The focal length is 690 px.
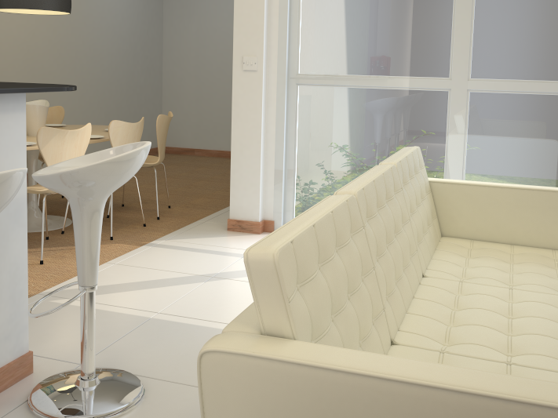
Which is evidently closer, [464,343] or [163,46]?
[464,343]

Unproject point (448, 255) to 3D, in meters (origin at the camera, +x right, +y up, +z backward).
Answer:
(0.81, -0.22, -3.34)

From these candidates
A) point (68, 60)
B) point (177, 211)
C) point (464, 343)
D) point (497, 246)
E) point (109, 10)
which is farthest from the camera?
point (109, 10)

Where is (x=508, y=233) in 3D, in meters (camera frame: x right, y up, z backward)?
(1.18, -0.12, -3.61)

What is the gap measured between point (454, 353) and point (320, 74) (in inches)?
136

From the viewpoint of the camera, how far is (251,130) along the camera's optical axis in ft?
17.8

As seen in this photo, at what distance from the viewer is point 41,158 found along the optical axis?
6.30m

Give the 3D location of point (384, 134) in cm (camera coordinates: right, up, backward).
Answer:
(80, 57, -525)

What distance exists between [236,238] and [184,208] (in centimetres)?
125

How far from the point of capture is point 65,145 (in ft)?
15.1

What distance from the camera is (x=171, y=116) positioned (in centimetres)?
606

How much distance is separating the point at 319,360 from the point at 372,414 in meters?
0.14

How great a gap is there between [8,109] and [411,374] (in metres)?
2.00

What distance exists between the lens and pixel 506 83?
4.89 m

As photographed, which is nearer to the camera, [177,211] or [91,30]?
[177,211]

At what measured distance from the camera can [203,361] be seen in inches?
57.7

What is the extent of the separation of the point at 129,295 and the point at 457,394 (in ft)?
9.73

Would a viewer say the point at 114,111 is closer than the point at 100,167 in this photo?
No

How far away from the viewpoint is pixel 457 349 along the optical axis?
2.25 meters

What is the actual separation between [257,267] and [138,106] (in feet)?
27.9

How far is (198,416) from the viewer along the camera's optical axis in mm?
2694

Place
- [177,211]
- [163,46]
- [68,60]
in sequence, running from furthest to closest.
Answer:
[163,46] > [68,60] > [177,211]

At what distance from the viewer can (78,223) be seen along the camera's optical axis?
264 cm
